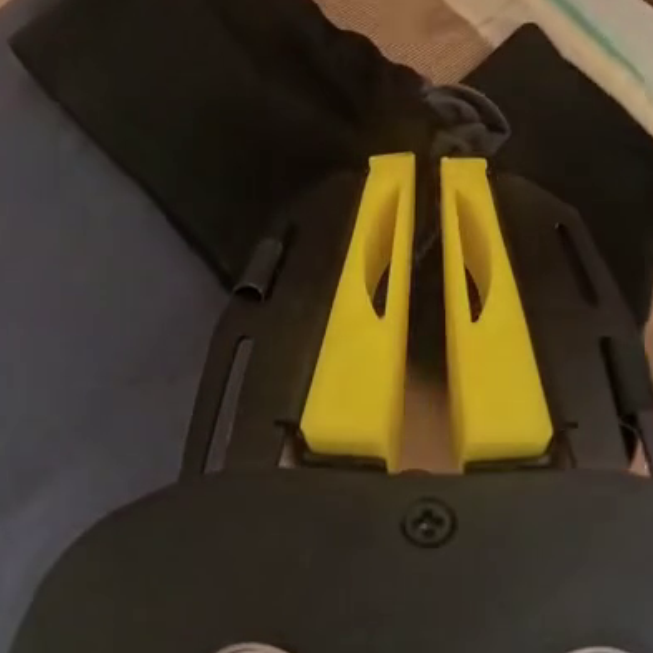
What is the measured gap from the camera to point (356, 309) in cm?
8.6

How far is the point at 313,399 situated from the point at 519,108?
0.338 metres

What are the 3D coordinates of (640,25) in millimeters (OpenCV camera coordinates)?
(344, -315, 359)

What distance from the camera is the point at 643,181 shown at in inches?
13.20

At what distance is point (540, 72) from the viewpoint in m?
0.331

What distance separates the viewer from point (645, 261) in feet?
1.041

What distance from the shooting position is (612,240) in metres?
0.315

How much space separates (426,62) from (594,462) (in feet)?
1.170

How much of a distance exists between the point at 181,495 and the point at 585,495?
52 mm

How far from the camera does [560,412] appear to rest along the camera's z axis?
0.221 feet

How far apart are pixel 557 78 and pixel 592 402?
0.385 m

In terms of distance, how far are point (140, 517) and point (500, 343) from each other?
0.201ft

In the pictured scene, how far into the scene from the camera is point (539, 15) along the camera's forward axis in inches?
14.47

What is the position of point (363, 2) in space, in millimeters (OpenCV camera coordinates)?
(20, -263, 323)

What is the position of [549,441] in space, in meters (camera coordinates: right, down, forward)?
(0.032, 0.019, 0.066)

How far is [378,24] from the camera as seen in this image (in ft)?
1.061

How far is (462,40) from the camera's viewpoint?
341 millimetres
